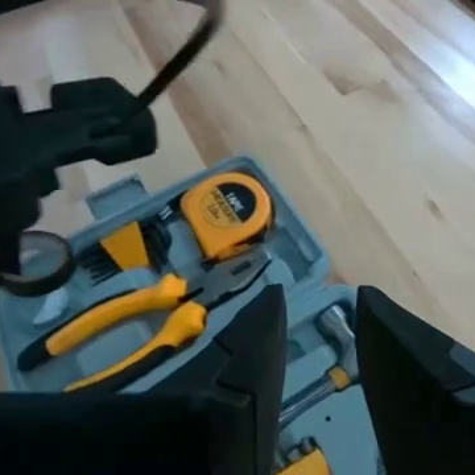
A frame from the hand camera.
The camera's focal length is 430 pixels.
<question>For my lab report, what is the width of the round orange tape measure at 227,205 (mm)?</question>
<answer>57 mm</answer>
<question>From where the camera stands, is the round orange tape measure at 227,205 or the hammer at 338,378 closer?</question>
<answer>The hammer</answer>
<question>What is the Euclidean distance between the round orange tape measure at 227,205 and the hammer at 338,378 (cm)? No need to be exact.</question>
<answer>14 cm</answer>
